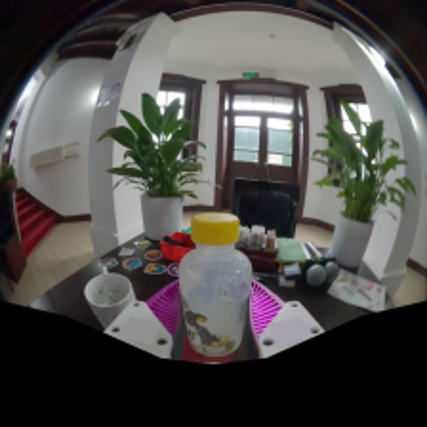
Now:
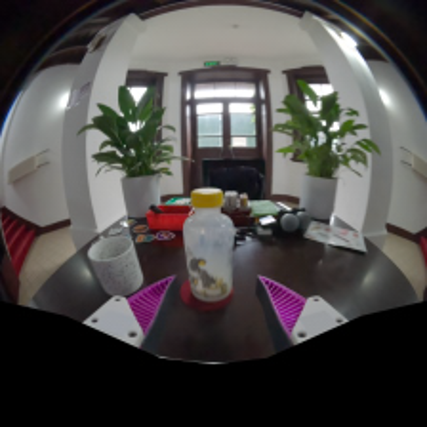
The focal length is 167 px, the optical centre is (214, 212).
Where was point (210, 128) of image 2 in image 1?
[247, 142]
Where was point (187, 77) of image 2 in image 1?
[226, 86]
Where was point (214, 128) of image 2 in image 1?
[251, 142]
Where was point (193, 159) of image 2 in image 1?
[228, 172]
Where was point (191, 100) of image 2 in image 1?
[229, 111]
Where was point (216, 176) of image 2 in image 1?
[247, 199]
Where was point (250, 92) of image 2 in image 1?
[288, 108]
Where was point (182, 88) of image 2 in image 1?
[220, 98]
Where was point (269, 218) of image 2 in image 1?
[295, 266]
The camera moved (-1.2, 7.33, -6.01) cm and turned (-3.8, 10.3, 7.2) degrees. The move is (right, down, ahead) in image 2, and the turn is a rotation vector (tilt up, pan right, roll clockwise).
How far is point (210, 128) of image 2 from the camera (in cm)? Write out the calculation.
Match in image 1: (247, 142)
Lens distortion: too large to triangulate
Depth by eye: about 340.8 cm
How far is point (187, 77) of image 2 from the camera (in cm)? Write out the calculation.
Match in image 1: (226, 86)
Lens distortion: too large to triangulate
Depth by eye: about 266.9 cm
